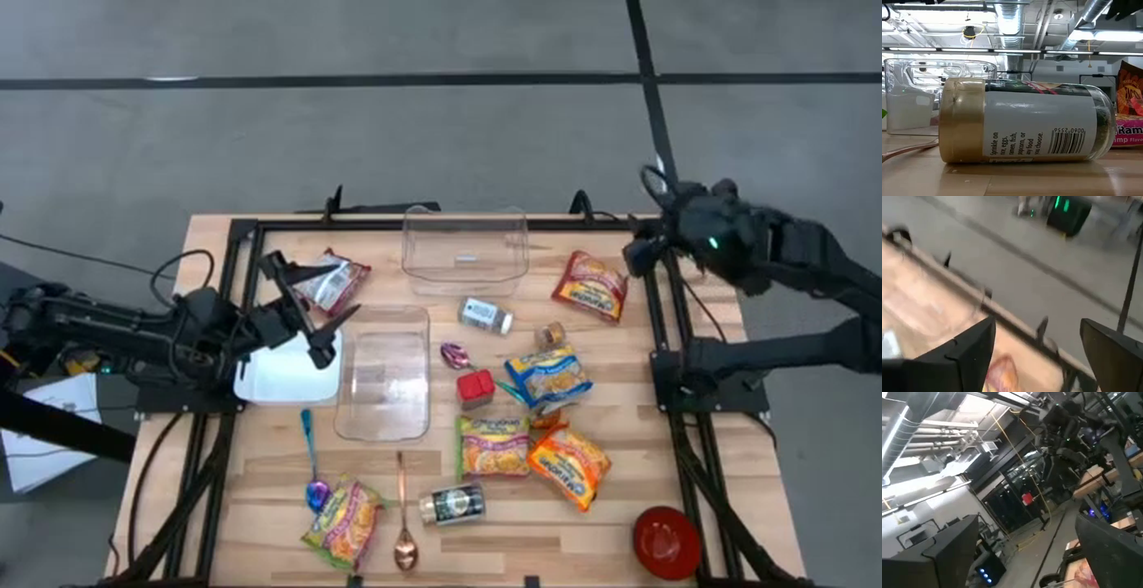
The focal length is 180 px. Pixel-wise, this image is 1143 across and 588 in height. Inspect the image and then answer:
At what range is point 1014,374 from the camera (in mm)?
399

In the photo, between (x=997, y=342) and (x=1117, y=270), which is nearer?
(x=997, y=342)

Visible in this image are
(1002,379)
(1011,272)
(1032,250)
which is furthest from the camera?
(1032,250)

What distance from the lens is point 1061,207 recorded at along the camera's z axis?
2.649 m

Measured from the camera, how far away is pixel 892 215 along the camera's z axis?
2.207 metres

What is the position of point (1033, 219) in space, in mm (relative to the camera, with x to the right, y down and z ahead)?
(353, -1251, 2935)

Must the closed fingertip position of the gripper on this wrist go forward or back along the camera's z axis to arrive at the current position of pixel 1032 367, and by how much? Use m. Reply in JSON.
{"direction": "forward", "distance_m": 0.336}

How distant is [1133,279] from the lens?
8.001ft

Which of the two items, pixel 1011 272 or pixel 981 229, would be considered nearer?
pixel 1011 272

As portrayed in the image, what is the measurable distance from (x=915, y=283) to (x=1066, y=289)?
173.9 cm

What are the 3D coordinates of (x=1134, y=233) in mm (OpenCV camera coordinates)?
(2446, -1205, 3373)

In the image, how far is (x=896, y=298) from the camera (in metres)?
0.489

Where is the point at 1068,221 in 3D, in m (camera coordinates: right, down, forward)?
(0.867, -1.118, 2.688)

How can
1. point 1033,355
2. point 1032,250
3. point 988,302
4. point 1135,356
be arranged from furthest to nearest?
point 1032,250 → point 988,302 → point 1033,355 → point 1135,356

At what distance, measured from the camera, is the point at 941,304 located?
1.663 feet

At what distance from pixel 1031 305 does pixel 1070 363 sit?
1322 millimetres

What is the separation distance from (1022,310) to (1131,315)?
1310 millimetres

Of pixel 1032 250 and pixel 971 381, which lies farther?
pixel 1032 250

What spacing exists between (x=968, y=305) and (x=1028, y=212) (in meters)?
2.783

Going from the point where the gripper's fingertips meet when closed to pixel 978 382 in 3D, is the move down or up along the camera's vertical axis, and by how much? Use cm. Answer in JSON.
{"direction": "down", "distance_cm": 2.1}

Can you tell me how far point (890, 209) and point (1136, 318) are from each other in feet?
10.678

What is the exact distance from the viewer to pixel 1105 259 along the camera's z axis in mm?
2620

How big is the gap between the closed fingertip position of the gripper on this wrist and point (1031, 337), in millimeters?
390

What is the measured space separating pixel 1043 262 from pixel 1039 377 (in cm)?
195.2

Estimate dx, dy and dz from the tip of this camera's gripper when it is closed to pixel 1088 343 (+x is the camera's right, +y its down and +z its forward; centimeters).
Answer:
(2.4, 0.8, -1.5)

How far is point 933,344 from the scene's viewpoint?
0.432 m

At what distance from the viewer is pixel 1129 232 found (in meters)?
3.320
